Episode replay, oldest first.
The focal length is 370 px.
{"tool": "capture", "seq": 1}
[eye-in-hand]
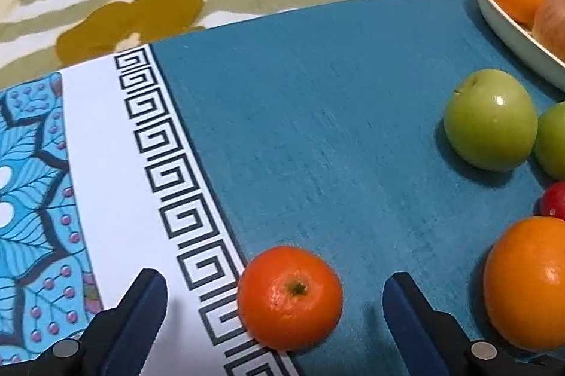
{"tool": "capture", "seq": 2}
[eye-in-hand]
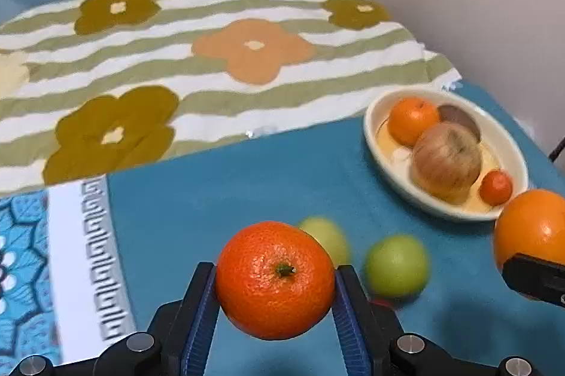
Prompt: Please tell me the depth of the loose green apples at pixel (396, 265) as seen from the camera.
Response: Roughly 25.5 cm.

